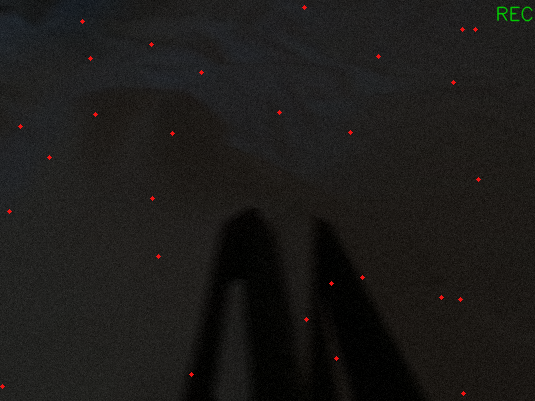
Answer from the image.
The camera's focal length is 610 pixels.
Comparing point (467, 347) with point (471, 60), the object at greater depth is point (471, 60).
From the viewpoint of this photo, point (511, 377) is 434 millimeters away.
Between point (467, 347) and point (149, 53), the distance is 618 millimeters.
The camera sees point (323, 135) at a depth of 687 millimeters.
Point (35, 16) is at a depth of 876 millimeters.
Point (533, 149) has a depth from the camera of 597 millimeters.
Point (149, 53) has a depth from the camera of 880 millimeters.
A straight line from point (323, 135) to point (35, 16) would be 477 millimeters long.
